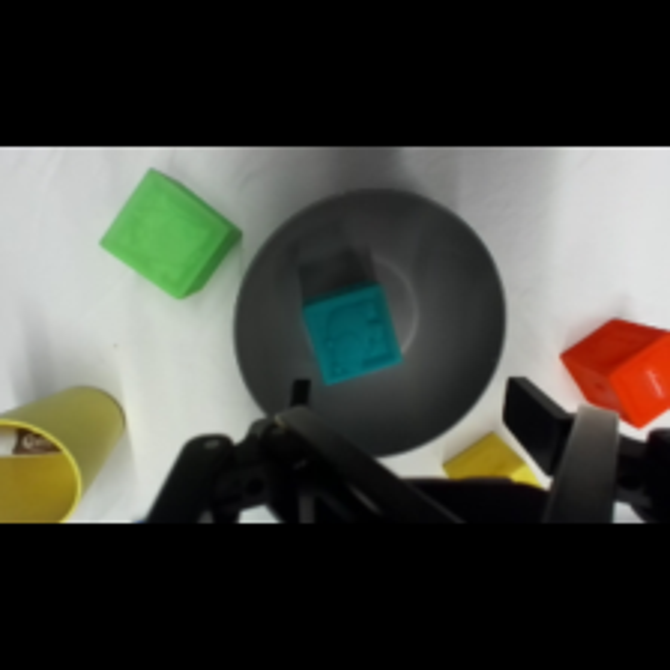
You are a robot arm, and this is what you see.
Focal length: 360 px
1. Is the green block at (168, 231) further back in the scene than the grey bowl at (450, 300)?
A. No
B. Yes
A.
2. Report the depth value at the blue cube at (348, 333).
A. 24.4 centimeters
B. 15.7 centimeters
A.
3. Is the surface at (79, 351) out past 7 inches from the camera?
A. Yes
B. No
A.
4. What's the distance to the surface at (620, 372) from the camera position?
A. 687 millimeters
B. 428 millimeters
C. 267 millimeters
C.
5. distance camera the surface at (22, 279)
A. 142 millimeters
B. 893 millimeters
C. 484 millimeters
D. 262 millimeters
D.
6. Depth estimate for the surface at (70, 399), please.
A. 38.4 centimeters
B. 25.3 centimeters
B.
